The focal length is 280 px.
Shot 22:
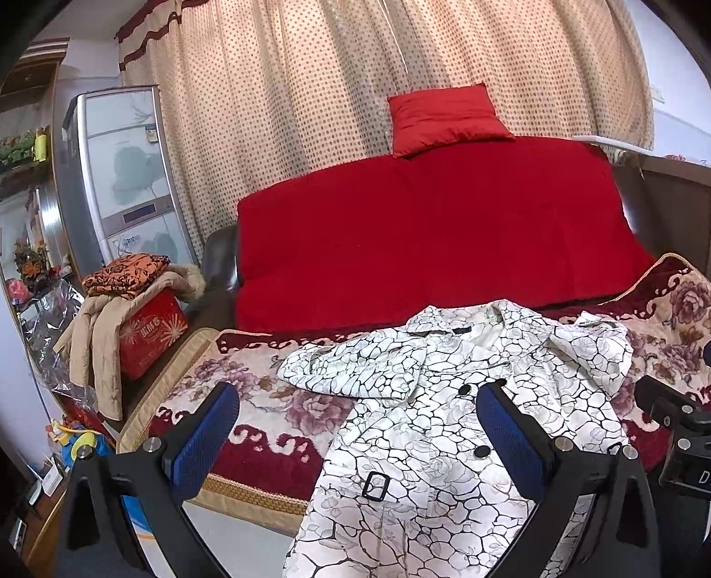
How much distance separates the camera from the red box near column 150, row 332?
Its depth is about 69.0 cm.
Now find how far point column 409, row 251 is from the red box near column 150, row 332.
Looks like 83.6 cm.
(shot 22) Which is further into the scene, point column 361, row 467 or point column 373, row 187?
Point column 373, row 187, by depth.
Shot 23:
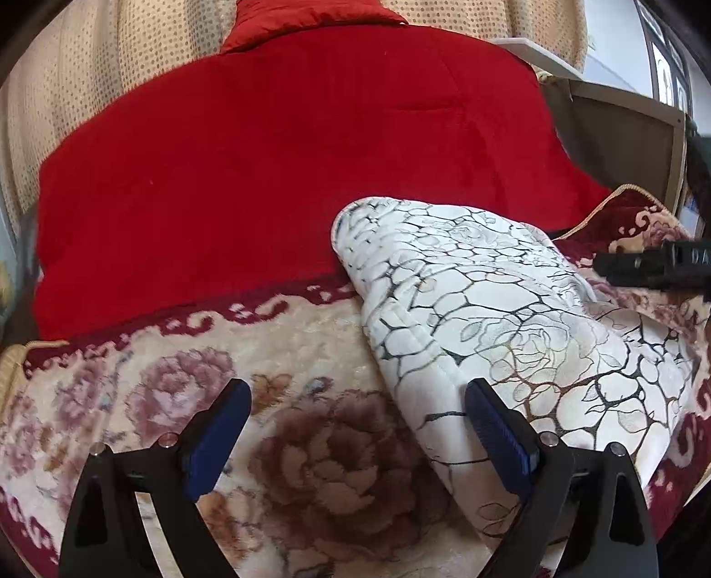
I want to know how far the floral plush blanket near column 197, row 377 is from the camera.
It's 24.7 cm away.
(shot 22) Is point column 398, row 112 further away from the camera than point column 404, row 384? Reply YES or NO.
YES
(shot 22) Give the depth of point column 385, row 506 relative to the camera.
Somewhere near 26.3 cm.
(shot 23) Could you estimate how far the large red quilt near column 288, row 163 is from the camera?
It's about 41.5 cm away.
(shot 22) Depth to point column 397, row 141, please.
Close to 86.9 cm.
